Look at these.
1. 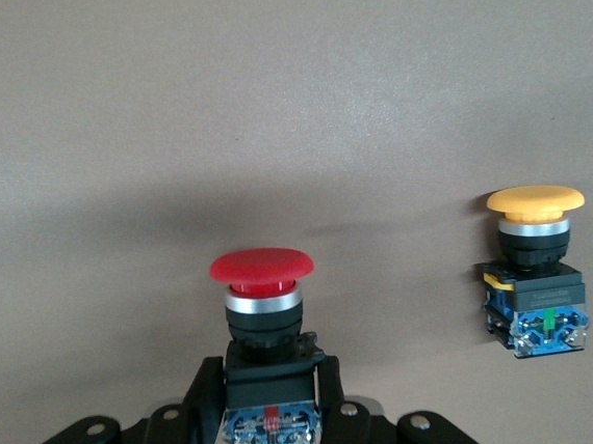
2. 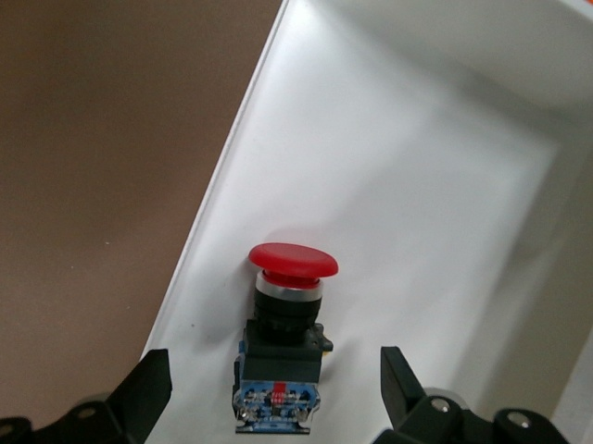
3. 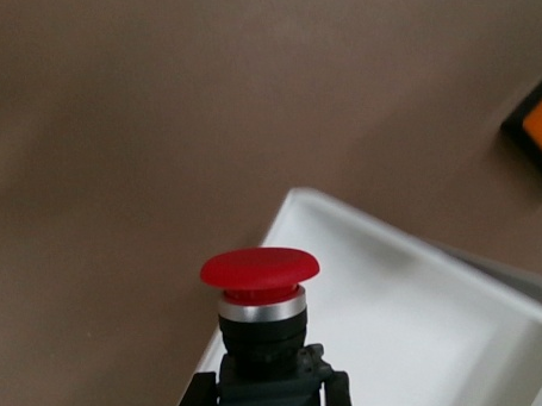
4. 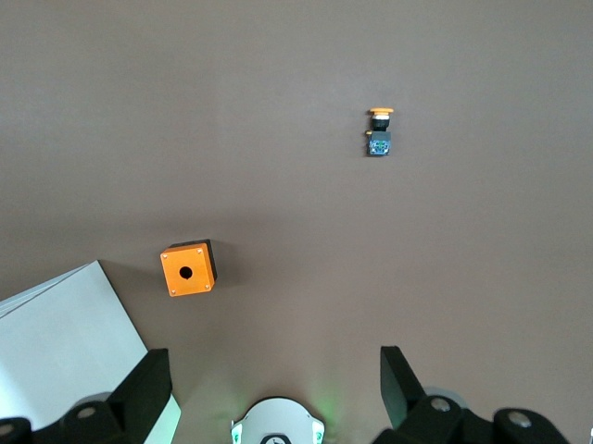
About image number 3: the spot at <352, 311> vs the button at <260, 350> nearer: The button at <260, 350>.
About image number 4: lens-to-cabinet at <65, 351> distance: 0.487 m.
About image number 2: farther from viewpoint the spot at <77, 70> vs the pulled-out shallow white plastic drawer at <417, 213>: The spot at <77, 70>.
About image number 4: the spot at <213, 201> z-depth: 0.641 m.
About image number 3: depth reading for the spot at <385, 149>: 0.414 m.
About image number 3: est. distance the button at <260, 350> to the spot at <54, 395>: 0.345 m.
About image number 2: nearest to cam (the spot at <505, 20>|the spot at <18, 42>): The spot at <505, 20>.
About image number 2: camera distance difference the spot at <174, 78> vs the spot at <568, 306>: 0.121 m.
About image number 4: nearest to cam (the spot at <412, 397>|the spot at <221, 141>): The spot at <412, 397>.
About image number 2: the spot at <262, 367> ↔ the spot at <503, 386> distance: 0.134 m.
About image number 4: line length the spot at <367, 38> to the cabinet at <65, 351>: 0.661 m.
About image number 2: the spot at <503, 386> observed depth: 0.189 m.
